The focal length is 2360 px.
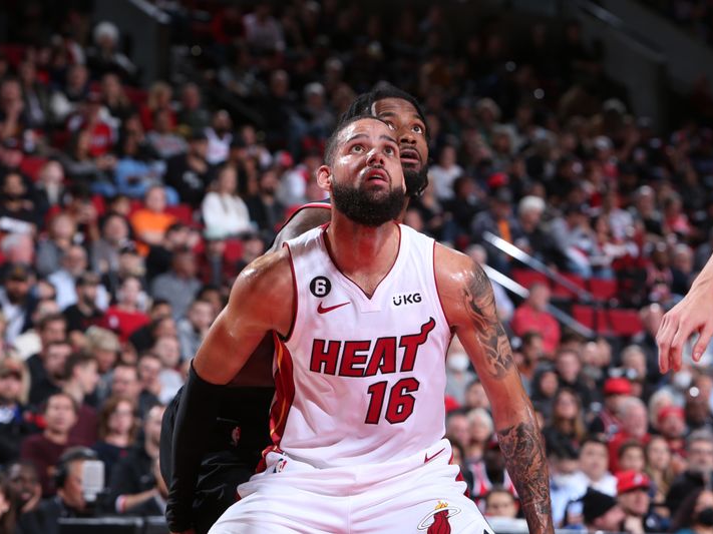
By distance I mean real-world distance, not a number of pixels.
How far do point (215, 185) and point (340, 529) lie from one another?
15737mm

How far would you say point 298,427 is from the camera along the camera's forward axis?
23.3 feet

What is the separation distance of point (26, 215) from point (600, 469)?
230 inches

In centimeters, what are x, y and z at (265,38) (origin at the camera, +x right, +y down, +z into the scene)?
(-120, -302, 3110)

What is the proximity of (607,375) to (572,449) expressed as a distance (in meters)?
4.77

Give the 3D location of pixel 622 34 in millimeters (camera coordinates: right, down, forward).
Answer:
(4453, -3898, 39477)

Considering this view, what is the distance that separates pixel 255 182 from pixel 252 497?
16.7m

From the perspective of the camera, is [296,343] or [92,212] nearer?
[296,343]

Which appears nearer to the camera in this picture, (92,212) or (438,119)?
(92,212)

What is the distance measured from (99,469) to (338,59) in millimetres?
18632

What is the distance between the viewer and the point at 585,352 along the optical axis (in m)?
21.8

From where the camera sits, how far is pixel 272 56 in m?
30.8

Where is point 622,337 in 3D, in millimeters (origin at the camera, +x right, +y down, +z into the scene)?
(2838, 750, 25157)

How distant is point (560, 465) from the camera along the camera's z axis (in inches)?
642

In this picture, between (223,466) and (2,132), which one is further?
(2,132)

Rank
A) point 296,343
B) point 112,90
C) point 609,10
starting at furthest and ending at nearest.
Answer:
1. point 609,10
2. point 112,90
3. point 296,343

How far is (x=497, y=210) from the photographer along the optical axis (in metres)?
25.9

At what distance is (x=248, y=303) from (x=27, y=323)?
10791 mm

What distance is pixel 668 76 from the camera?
4000 cm

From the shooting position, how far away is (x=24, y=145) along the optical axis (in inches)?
882

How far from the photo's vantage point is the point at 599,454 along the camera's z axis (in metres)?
16.3

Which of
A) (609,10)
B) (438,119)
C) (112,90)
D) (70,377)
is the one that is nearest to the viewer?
(70,377)

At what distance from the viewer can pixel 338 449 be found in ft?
22.8
